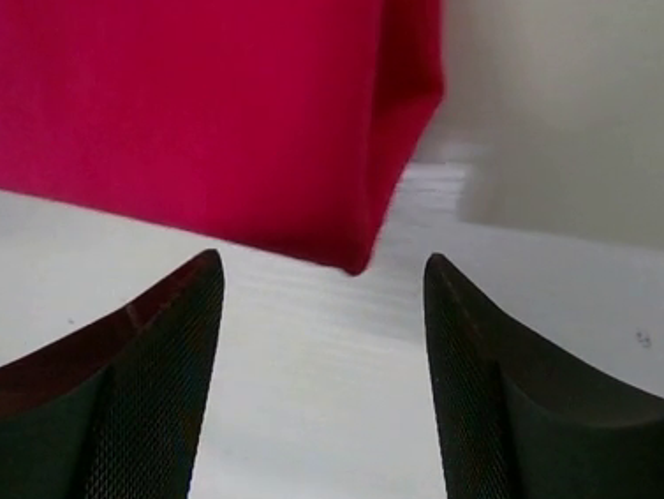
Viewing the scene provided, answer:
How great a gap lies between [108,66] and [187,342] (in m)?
0.07

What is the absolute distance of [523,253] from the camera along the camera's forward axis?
6.34 inches

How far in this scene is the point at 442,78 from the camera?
0.14 meters

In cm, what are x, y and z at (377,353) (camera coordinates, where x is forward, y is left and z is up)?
(19.5, -1.2, -2.8)

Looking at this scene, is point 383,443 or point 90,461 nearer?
point 90,461

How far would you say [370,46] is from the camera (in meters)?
0.13

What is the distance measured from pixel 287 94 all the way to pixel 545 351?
71mm

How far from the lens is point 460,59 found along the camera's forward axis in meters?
0.14

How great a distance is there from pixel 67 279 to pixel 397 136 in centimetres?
13.0

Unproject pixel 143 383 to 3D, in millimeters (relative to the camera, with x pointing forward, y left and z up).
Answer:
(95, 25, -18)

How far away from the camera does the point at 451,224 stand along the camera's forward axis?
16.4cm

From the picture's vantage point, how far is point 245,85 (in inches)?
5.44

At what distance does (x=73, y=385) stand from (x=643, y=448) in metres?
0.06

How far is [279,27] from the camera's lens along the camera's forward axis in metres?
0.13

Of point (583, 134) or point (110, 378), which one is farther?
point (583, 134)

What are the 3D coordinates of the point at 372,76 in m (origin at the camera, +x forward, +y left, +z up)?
(0.129, -0.007, 0.033)

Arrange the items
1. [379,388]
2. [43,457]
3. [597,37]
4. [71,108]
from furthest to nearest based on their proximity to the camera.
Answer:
[379,388], [71,108], [597,37], [43,457]

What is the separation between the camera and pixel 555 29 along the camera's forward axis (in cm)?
13.1

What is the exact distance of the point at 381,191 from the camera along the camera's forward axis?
0.467 feet

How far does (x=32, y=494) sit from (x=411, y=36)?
108 millimetres

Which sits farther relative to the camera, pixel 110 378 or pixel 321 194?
pixel 321 194

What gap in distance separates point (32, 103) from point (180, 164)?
4.3 centimetres

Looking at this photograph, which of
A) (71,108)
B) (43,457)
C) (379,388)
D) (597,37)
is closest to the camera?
(43,457)
